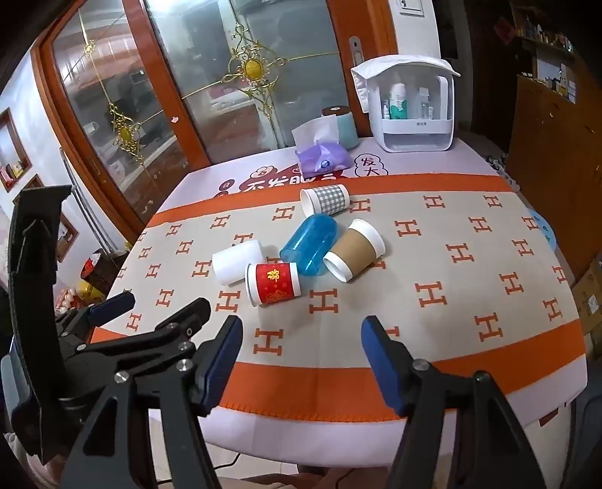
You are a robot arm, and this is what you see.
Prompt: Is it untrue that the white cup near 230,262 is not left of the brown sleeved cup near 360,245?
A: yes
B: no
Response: A

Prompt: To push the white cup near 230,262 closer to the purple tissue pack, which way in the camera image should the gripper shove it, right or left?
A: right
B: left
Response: A

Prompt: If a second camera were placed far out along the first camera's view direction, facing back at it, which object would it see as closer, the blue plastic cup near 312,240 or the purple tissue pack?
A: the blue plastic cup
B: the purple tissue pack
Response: B

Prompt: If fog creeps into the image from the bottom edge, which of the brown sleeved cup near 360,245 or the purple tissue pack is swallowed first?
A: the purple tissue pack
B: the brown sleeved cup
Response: B

